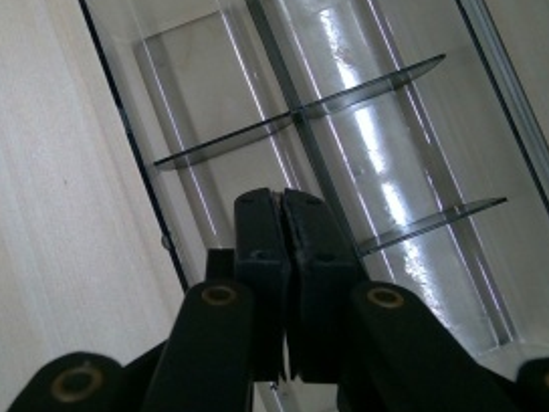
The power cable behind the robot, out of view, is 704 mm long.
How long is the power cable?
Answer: The power cable is 704 mm long.
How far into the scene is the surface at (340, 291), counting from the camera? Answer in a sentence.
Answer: The photo places the surface at (340, 291) at a depth of 7.7 cm.
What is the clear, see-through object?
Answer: A divided plastic container
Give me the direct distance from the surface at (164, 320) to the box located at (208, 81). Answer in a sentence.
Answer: The real-world distance between the surface at (164, 320) and the box located at (208, 81) is approximately 10.5 cm.
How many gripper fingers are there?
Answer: Two
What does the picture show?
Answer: A black robot gripper is held over a clear, divided plastic container on a pale wooden surface.
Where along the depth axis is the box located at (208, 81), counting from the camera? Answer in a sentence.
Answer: From where the picture was taken, the box located at (208, 81) is about 18.9 cm away.
